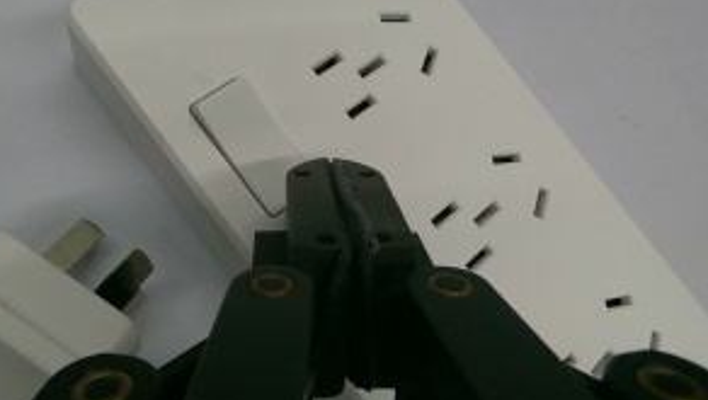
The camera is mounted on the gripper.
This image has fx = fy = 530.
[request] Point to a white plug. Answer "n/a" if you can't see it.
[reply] (23, 311)
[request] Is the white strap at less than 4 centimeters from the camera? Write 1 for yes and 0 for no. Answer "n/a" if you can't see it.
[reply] n/a
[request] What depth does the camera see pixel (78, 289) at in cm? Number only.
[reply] 8.7
